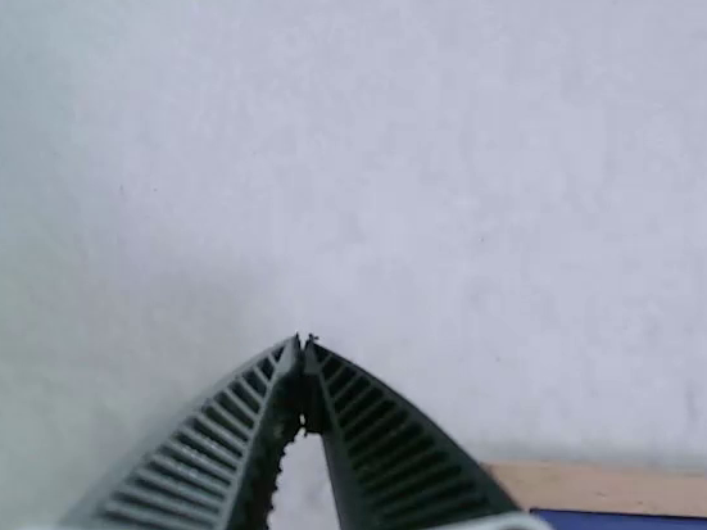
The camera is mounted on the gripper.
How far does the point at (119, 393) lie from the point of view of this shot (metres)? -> approx. 0.150 meters
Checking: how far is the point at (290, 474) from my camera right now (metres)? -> approx. 0.149 meters
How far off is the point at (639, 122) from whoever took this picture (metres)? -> approx. 0.175 meters
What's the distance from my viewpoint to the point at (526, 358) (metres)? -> approx. 0.159 meters
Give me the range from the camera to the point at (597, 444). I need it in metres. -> approx. 0.156 meters
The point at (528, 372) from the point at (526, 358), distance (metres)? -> approx. 0.004 meters
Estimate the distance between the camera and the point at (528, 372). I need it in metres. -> approx. 0.158 meters
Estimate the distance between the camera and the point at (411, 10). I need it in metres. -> approx. 0.178 meters
